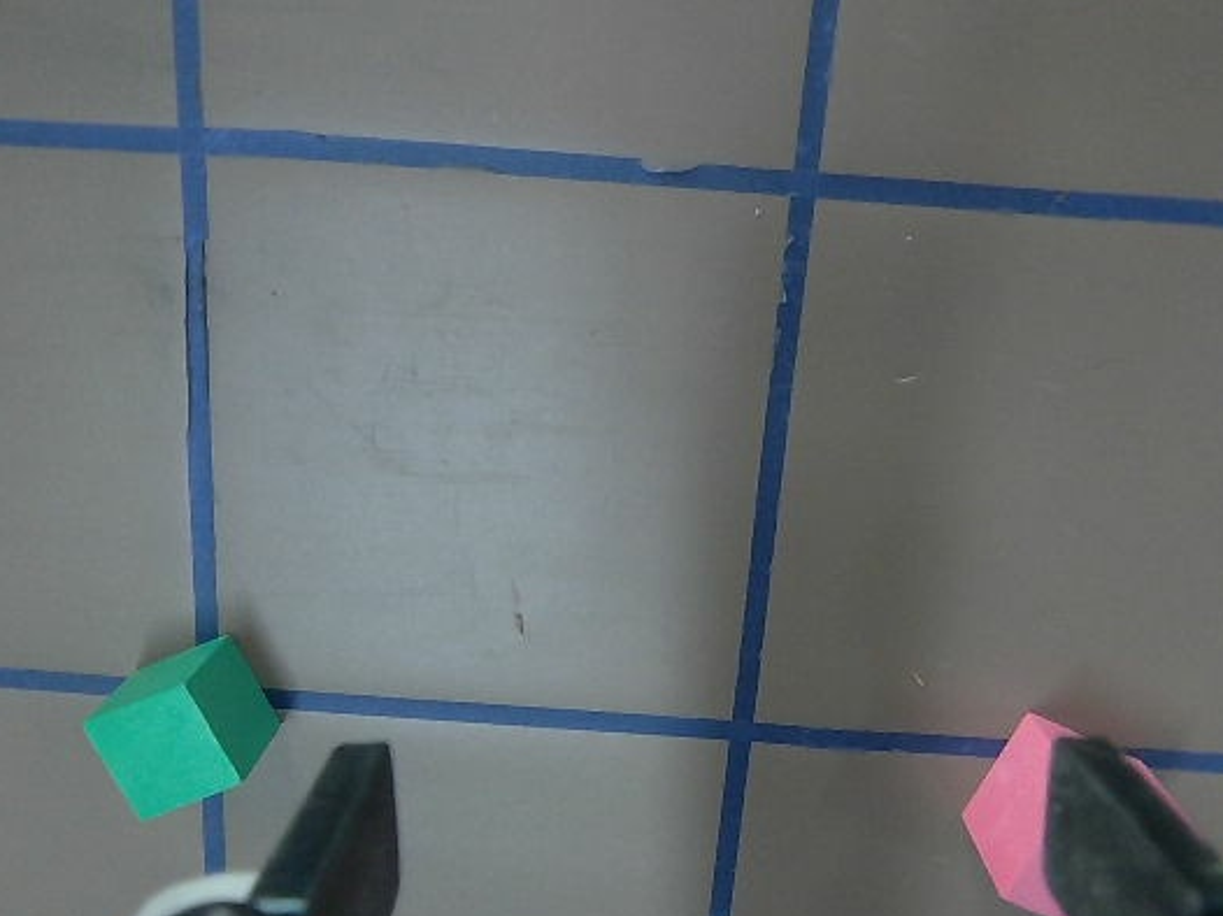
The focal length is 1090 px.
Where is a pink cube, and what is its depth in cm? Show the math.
Pixel: (1017, 807)
Endpoints: (1012, 900), (1024, 716)
Span in the image = sqrt((1024 - 1012)**2 + (900 - 716)**2) = 184 px
Real span ~ 7.7 cm
Distance = focal length * real span / span in the image = 1090 * 7.7 / 184 = 45.6 cm
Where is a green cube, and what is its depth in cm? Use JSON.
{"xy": [177, 726], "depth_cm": 43.5}
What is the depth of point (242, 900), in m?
0.107
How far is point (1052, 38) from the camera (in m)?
0.407
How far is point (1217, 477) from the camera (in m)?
0.454
